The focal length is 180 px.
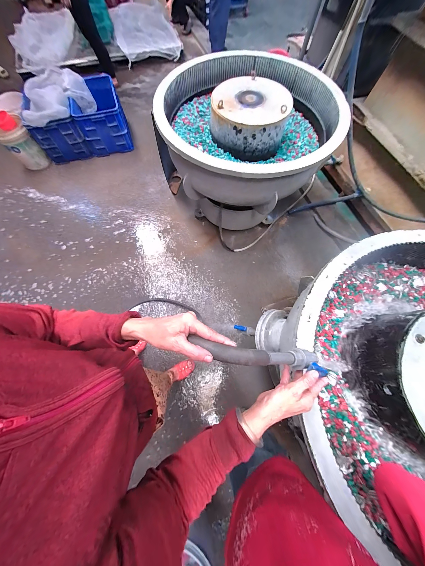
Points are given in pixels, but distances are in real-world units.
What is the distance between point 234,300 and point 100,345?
115.5 centimetres

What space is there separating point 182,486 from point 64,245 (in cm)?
191.5

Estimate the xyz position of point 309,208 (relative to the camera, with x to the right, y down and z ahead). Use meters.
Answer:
(0.902, -0.687, 1.693)

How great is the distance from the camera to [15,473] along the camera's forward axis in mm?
142

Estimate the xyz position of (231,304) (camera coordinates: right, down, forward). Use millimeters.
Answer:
(144, 163, 1410)

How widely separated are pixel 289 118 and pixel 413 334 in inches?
58.80

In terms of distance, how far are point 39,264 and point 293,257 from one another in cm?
214.2

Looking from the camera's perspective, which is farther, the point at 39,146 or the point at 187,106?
the point at 39,146

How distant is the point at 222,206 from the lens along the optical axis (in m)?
1.358

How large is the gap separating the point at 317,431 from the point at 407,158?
208.3 centimetres

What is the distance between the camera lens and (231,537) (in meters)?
0.453

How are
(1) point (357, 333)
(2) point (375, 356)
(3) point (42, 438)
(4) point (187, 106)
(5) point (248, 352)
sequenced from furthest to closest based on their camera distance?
(4) point (187, 106) → (1) point (357, 333) → (2) point (375, 356) → (5) point (248, 352) → (3) point (42, 438)

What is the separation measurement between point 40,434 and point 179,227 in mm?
1603

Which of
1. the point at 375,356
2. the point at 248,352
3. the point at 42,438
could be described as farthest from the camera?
the point at 375,356

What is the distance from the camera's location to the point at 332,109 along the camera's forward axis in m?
1.113

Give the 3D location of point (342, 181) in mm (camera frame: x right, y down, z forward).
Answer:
(1355, -1052, 1900)

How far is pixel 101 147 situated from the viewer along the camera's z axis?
1830 mm

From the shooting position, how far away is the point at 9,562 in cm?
11.3

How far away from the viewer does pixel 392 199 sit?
165.9 cm

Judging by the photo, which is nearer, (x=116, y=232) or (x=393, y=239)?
(x=393, y=239)

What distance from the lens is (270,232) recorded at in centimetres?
164.8

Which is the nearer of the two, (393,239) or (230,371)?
(393,239)

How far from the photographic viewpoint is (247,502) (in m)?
0.451
